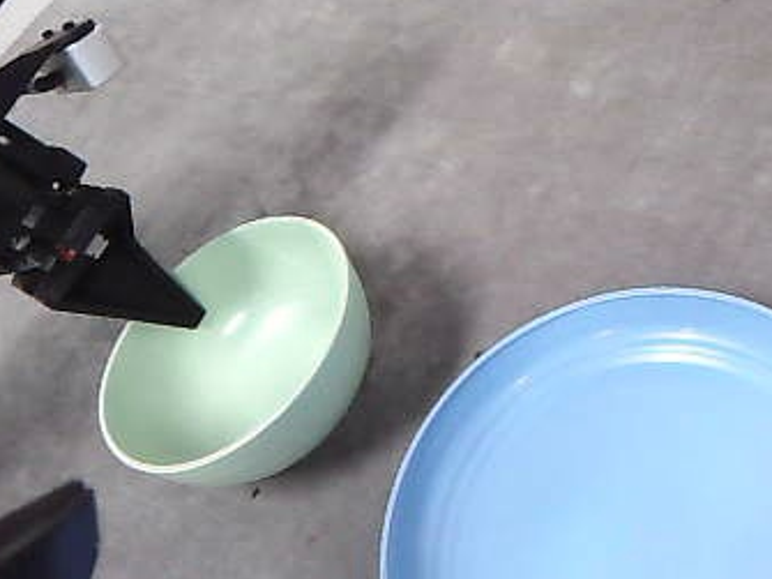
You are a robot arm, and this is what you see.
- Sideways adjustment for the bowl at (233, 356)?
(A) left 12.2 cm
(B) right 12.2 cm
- A
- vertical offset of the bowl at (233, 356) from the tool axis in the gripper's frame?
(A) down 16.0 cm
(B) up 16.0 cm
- A
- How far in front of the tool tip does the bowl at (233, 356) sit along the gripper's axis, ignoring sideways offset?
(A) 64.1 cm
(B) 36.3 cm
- B
